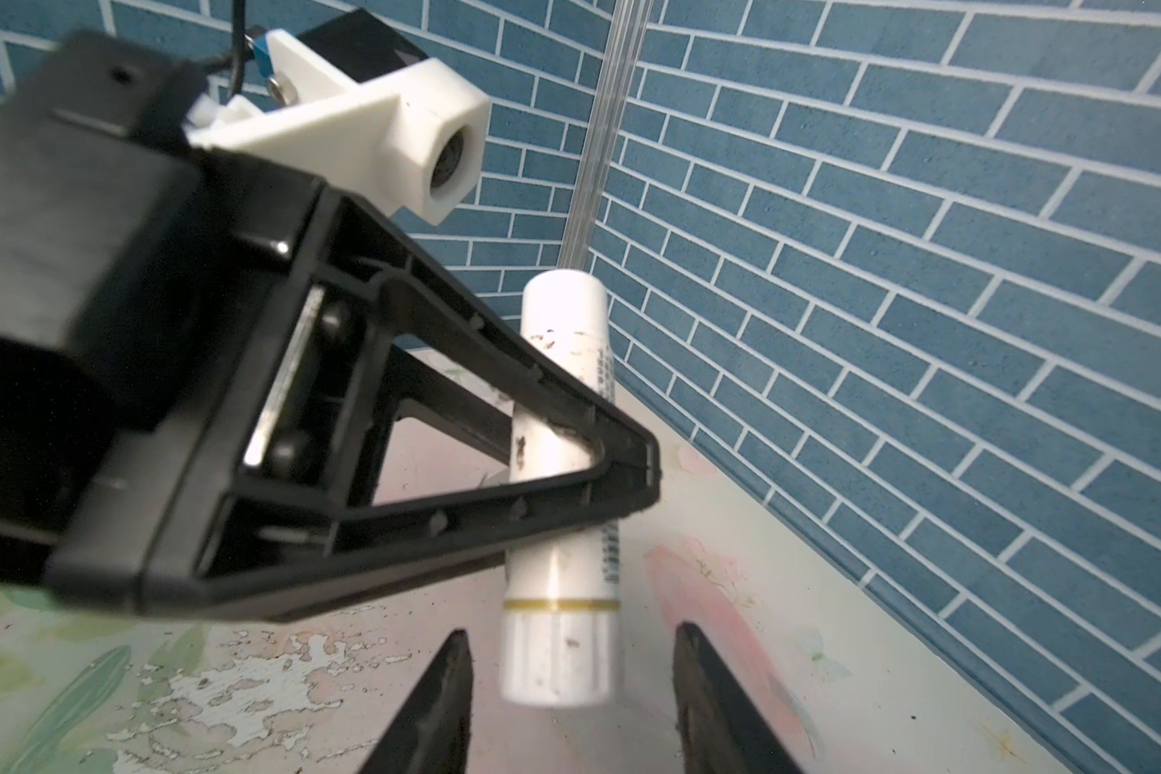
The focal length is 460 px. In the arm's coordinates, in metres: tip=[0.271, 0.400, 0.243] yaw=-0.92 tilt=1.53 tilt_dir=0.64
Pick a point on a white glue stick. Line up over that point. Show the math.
White glue stick: pixel (562, 654)
Where the gripper would land: (561, 650)
Offset right in the image ~ -0.003 m
Offset up in the image ~ -0.007 m
Image right, in the arm's axes = (cos(yaw), sin(yaw)) = (cos(-0.92), sin(-0.92)) = (0.606, -0.796)
Image up, in the arm's axes = (-sin(yaw), cos(yaw)) = (0.796, 0.606)
Move = offset right * image right + offset up * image up = -0.003 * (0.606, -0.796) + (-0.007) * (0.796, 0.606) = (-0.007, -0.002) m
Goal = tip + move = (0.271, 0.400) + (-0.007, -0.002) = (0.264, 0.398) m
Length of the move = sqrt((-0.007)**2 + (-0.002)**2) = 0.007 m
Already lined up (within 0.02 m)? 0.007 < 0.02, so yes
